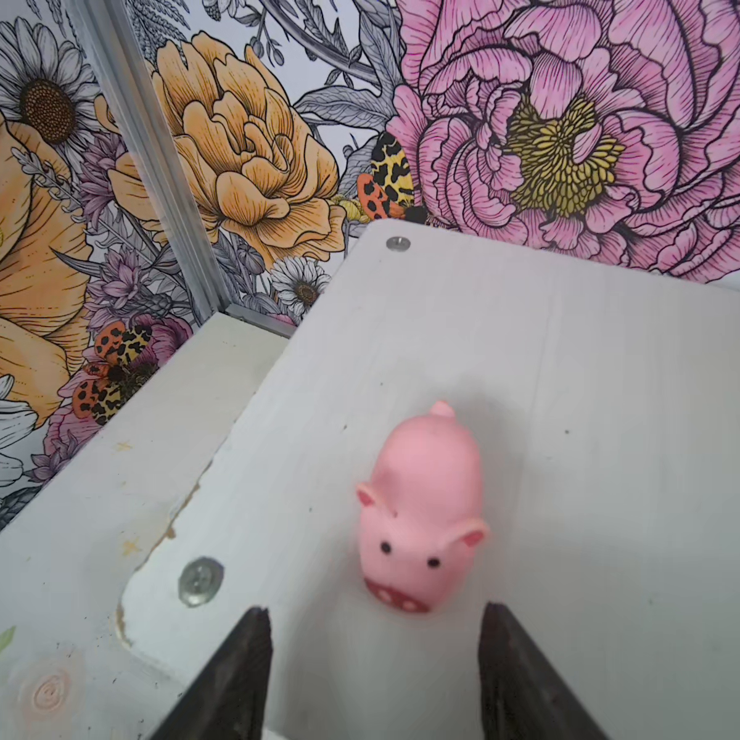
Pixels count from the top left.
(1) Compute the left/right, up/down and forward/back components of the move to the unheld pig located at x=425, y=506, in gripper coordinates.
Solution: Right: 0.5 in, up: 0.8 in, forward: 0.6 in.
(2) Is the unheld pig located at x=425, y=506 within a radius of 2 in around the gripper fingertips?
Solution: Yes.
